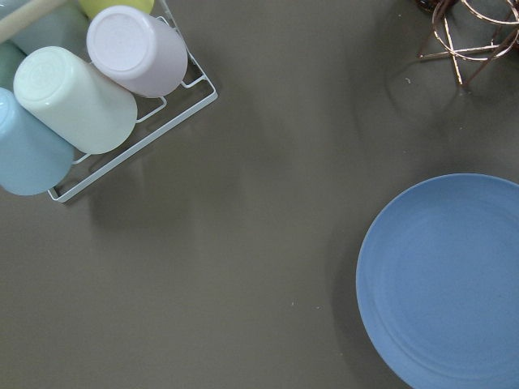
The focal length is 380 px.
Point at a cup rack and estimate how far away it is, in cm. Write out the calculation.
Location: (140, 146)
Endpoints: (64, 202), (203, 71)
Apparent size = √((203 − 64)² + (202 − 71)²) = 191 px
Real size ≈ 22.5 cm
Distance = focal length × real size / apparent size = 380 × 22.5 / 191 = 44.8 cm
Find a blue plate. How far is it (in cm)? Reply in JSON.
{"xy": [446, 284], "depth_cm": 38.3}
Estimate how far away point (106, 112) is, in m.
0.325
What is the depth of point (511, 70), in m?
0.423
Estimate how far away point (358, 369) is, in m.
0.378
